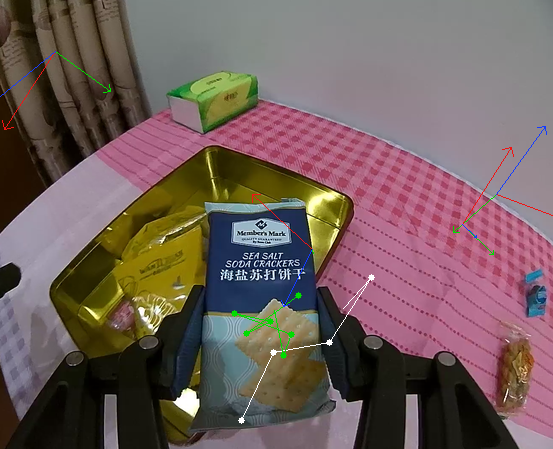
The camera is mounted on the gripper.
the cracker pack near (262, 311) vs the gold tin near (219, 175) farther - The gold tin.
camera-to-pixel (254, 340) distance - 92 millimetres.
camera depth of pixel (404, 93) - 316 millimetres.
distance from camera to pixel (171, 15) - 440 millimetres.
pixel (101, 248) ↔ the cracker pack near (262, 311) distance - 187 millimetres.
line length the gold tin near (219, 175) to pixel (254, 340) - 245 millimetres.
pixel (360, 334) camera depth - 80 millimetres.
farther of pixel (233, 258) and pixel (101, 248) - Pixel (101, 248).
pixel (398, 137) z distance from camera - 368 millimetres.
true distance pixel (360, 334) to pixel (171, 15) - 704 millimetres.
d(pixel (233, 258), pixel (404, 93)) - 355 millimetres.
